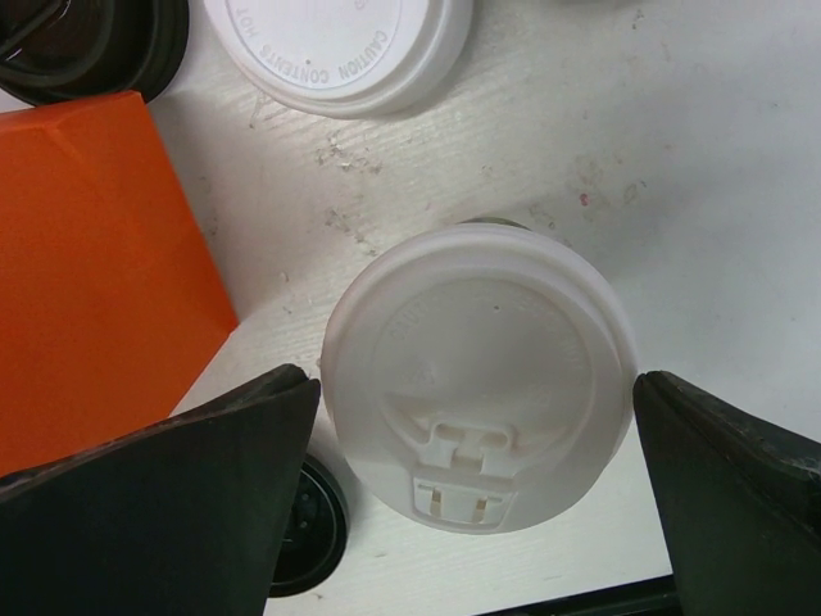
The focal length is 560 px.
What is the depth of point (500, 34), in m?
0.225
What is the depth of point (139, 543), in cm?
7.2
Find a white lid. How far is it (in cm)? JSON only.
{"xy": [477, 353], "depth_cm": 14.1}
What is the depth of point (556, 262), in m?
0.138
